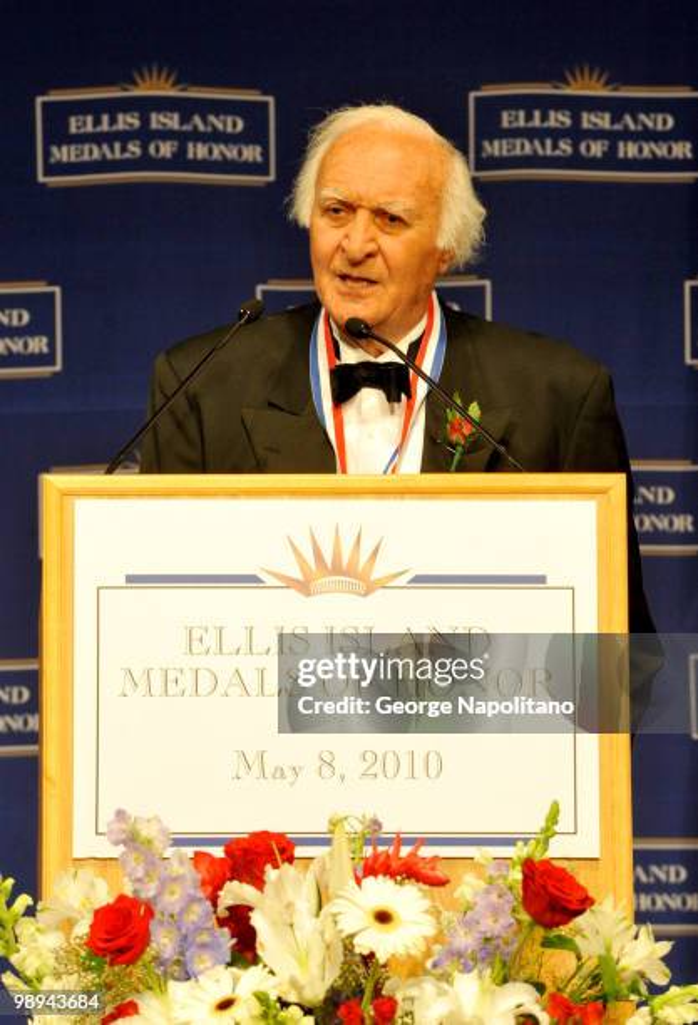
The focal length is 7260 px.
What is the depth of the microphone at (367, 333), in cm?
777.8
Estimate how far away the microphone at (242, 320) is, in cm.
767.9
